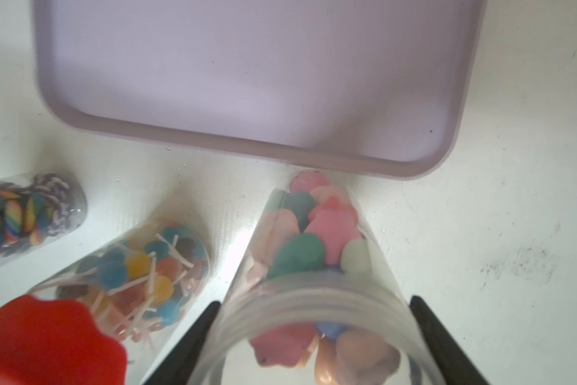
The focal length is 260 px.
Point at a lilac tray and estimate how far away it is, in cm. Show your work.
Position in the image: (209, 138)
Edges: (35, 57), (474, 57)
Apparent span = 474 - 35 = 439 px
True span ≈ 32.2 cm
Distance = focal length * true span / apparent span = 260 * 32.2 / 439 = 19.1 cm
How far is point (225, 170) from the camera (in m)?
0.21
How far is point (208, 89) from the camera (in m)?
0.19
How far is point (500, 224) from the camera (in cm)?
20.6
